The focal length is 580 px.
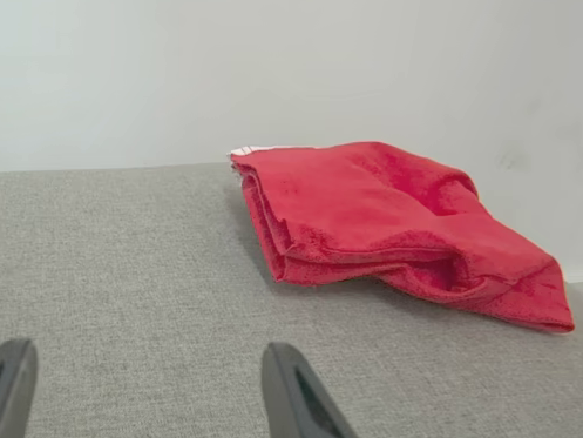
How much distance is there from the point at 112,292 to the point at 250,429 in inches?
3.92

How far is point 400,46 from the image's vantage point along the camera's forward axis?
0.693 m

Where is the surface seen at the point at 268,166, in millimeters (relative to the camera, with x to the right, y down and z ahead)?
(-14, -28, 323)

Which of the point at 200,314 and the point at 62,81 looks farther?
the point at 62,81

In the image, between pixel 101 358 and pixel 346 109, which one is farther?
pixel 346 109

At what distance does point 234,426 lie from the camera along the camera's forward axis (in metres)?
0.213

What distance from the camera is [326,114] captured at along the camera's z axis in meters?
0.698

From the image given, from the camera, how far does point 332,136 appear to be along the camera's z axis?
713 mm

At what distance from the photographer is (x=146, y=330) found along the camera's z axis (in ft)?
0.817

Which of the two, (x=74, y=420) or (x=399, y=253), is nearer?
(x=74, y=420)

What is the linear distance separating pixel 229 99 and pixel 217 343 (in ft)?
1.427

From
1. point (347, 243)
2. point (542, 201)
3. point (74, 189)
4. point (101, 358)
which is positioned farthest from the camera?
point (542, 201)

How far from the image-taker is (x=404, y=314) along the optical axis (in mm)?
300

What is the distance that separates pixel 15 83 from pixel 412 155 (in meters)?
0.393

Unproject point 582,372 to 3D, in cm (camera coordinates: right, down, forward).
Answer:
(13.3, 7.2, 29.7)

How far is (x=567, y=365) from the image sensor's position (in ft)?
0.979

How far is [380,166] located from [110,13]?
1.107 feet

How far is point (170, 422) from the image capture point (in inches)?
8.20

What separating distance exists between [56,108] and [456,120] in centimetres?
47.6

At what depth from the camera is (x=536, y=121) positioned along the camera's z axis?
0.816 metres

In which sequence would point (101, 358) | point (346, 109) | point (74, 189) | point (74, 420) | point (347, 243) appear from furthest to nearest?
point (346, 109), point (74, 189), point (347, 243), point (101, 358), point (74, 420)

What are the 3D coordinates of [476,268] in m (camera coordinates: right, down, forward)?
(0.083, 0.024, 0.289)

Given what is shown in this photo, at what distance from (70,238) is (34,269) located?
0.038m
